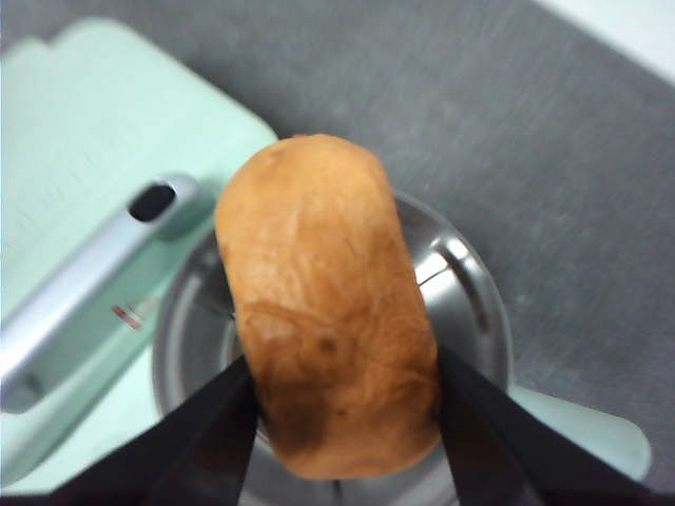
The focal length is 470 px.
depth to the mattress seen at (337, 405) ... mattress not found
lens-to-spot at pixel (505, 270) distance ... 38 centimeters
